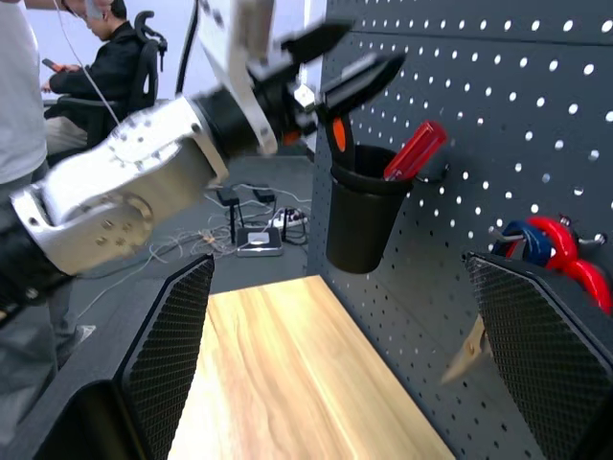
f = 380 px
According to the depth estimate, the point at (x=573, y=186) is 236 mm from the camera.
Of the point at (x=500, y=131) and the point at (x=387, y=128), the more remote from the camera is the point at (x=387, y=128).
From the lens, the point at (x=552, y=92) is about 241 mm away.
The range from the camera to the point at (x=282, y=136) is 257 mm.
